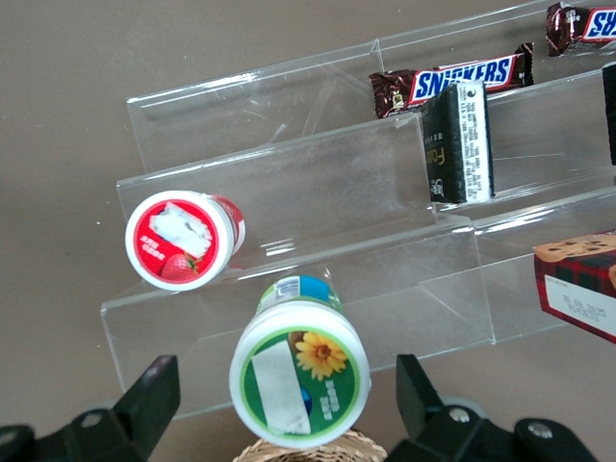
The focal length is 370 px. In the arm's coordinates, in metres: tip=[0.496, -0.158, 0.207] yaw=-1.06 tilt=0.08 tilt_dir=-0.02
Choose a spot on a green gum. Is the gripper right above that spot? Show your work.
Green gum: at (299, 372)
Spot straight below the gripper: (289, 358)
Offset right in the picture ~ 0.004 m
Offset up in the picture ~ 0.000 m
Picture right, in the arm's axes = (cos(yaw), sin(yaw)) = (cos(-1.06), sin(-1.06)) = (0.489, -0.872)
Picture up, in the arm's axes = (-sin(yaw), cos(yaw)) = (0.872, 0.489)
Move = offset right * picture right + offset up * picture up = 0.004 * (0.489, -0.872) + 0.000 * (0.872, 0.489) = (0.002, -0.003) m
Target = tip + move = (0.496, -0.158) + (0.002, -0.003) = (0.498, -0.161) m
Distance to move = sqrt(0.002**2 + (-0.003)**2) = 0.004 m
Lined up (within 0.02 m)? 0.004 < 0.02, so yes
